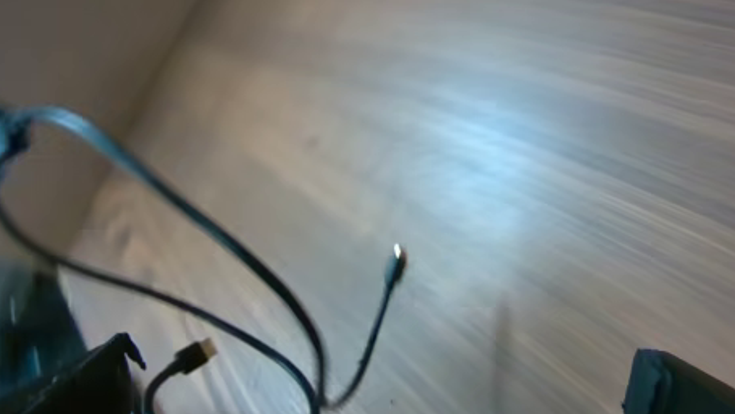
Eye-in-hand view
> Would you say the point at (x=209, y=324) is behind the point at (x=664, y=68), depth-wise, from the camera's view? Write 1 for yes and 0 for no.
1
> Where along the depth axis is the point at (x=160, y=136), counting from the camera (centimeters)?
89.5 cm.
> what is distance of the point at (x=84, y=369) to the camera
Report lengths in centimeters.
8.4 cm.
